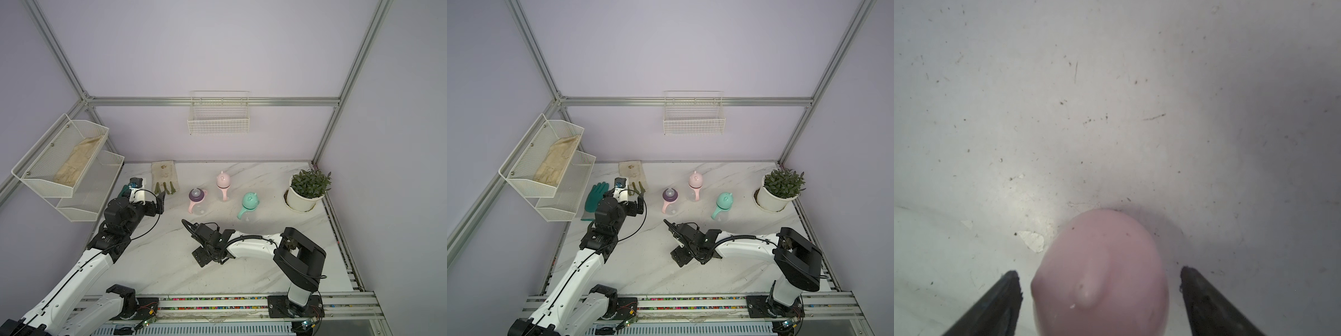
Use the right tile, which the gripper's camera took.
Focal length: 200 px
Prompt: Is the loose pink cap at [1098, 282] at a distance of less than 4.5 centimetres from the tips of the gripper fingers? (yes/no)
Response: Yes.

